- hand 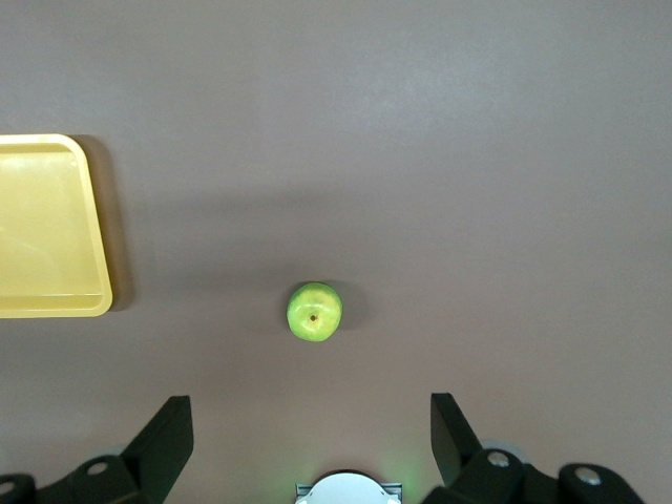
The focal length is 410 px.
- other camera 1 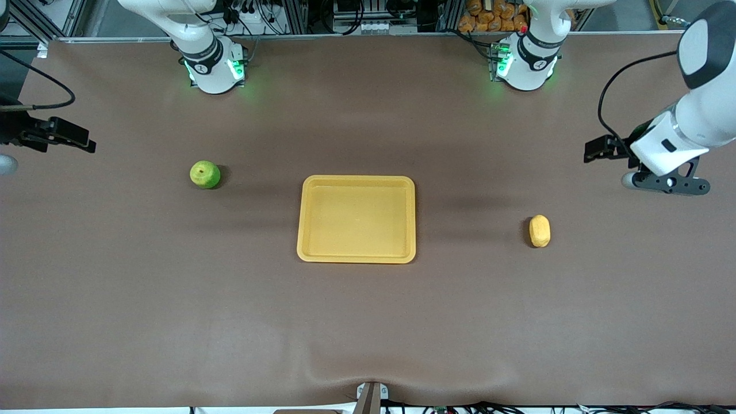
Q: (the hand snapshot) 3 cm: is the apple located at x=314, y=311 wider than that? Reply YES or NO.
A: YES
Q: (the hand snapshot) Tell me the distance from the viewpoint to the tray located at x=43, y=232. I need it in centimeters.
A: about 59.7 cm
